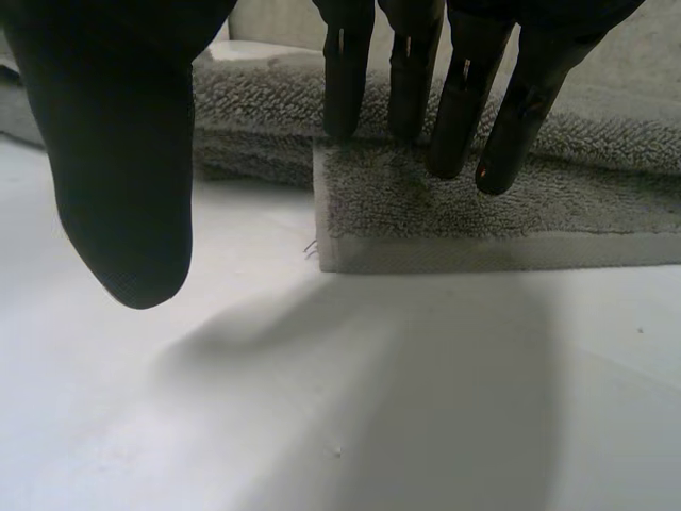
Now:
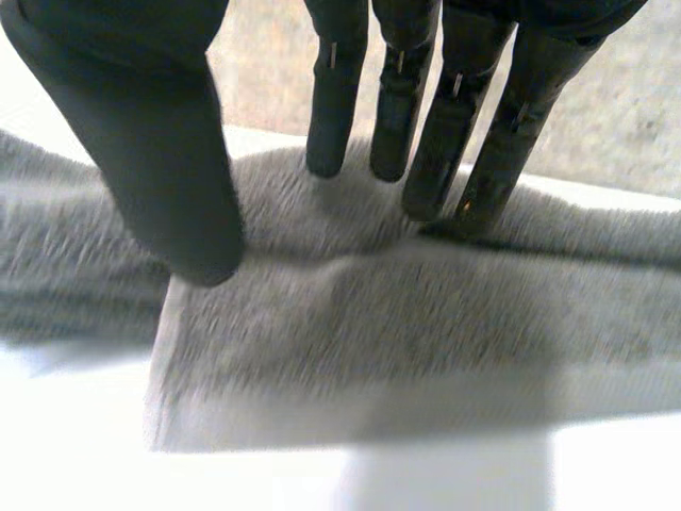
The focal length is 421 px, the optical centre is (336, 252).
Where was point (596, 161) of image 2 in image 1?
[644, 69]
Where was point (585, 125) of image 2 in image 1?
[638, 34]
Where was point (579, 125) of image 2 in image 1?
[631, 34]
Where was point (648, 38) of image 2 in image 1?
out of view
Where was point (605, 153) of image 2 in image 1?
[655, 63]
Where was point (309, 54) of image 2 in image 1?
out of view
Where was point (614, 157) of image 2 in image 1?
[663, 66]
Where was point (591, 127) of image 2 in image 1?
[643, 36]
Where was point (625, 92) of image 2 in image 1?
out of view
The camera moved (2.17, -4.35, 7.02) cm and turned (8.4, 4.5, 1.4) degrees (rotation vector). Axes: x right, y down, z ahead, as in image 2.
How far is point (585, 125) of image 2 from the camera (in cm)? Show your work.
In image 1: (638, 34)
Lens distortion: small
With the camera's turn undone = (638, 34) rotated by (-8.4, -4.5, -1.4) degrees = (570, 110)
Parallax in x = 570 - 585 = -15 px
Pixels from centre = 570 - 336 = 234 px
Depth = (focal length · move right - pixels from centre · move ahead) / parallax = (421 · 2.17 - 234 · 7.02) / (-15) = (913.57 - 1642.68) / (-15) = -729.11 / (-15) = 48.6 cm
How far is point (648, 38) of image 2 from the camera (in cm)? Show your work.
In image 1: out of view, so can't triangulate
Depth ≈ 44.0 cm
